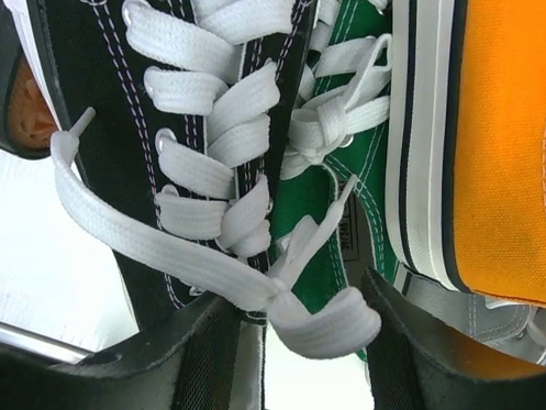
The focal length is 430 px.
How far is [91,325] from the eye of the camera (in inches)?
9.84

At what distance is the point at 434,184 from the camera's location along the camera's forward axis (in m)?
0.145

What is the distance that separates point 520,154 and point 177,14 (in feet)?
0.349

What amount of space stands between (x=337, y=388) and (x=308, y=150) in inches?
7.20

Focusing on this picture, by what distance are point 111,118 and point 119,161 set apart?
1.3 cm

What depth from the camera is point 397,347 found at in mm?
85

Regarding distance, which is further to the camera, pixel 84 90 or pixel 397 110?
pixel 397 110

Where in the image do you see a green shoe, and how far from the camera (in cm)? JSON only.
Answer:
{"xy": [379, 211], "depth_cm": 16.9}

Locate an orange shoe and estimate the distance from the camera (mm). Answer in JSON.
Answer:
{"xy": [505, 134], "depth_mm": 130}

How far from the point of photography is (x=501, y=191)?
0.429ft

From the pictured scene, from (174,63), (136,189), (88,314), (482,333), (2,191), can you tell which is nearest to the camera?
(174,63)

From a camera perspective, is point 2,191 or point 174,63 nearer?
point 174,63

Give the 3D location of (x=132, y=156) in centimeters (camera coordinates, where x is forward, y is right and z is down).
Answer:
(12.5, -4.0, -1.4)

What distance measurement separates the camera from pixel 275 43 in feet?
0.399

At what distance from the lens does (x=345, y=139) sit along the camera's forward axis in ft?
0.512

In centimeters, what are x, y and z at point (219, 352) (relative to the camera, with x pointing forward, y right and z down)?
(10.8, -1.3, 3.7)

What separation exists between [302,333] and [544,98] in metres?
0.104

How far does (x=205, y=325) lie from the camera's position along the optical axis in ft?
0.316

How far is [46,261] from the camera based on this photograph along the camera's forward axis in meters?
0.237
